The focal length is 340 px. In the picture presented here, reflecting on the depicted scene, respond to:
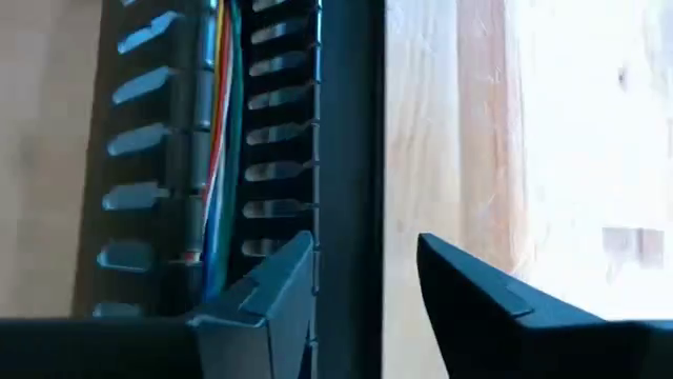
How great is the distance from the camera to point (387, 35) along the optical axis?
165 mm

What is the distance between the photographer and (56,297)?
12.1 cm

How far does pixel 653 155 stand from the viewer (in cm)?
19.9

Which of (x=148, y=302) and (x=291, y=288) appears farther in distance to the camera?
(x=148, y=302)

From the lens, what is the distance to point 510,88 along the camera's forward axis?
0.179m

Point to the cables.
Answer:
(213, 147)

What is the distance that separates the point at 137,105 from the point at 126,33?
30 mm

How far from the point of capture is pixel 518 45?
0.184m

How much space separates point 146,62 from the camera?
0.372 ft

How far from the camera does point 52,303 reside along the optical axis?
0.395 ft

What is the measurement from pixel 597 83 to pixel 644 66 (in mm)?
40

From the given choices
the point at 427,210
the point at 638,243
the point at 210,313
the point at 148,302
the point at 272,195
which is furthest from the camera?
the point at 638,243

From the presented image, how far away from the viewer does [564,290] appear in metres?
0.173

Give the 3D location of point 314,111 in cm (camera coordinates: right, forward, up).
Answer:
(-0.8, 12.3, 2.9)

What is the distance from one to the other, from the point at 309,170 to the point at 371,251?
0.052 meters

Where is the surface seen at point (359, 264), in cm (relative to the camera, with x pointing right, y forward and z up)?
(1.0, 14.9, -3.2)

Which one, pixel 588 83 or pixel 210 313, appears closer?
pixel 210 313

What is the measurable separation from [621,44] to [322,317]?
234 mm
